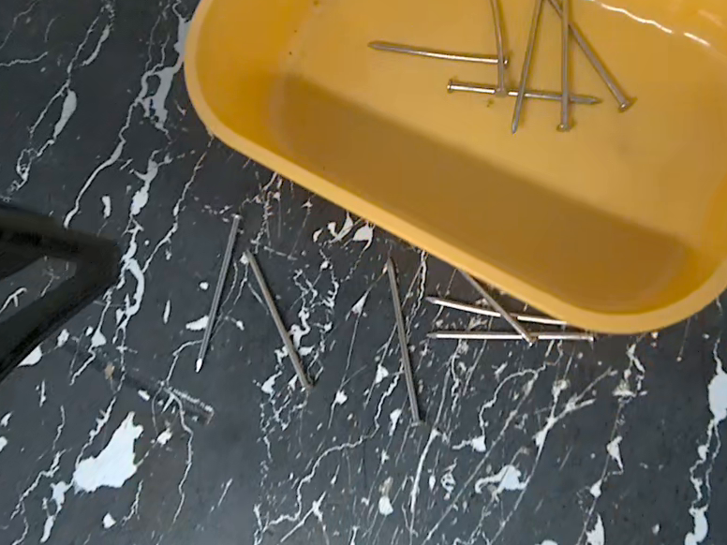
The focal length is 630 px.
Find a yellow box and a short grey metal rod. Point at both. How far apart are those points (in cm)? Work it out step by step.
Yellow box: pixel (611, 217), depth: about 28.8 cm
Short grey metal rod: pixel (248, 257), depth: about 32.1 cm
Offset in the image plane: about 17.6 cm
Depth offset = 32.1 - 28.8 = 3.3 cm
Straight-line distance = sqrt(offset in the image plane^2 + depth offset^2) = sqrt(17.6^2 + 3.3^2) = 17.9 cm
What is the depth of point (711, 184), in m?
0.282
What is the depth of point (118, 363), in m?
0.320
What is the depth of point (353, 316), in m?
0.304
